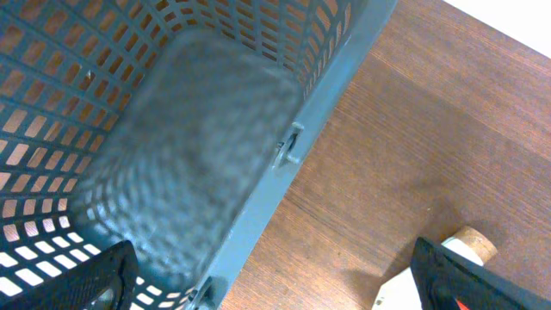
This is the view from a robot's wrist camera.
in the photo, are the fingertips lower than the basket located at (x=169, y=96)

Yes.

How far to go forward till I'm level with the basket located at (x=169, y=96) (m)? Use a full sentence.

Measured along the approach axis, the fingertips are short of the basket located at (x=169, y=96) by 0.350 meters.

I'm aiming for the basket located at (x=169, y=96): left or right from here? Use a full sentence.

In the photo, the basket located at (x=169, y=96) is found to the left of the gripper.

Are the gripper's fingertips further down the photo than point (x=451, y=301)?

No.

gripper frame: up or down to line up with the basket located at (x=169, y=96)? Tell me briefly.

Shift down.

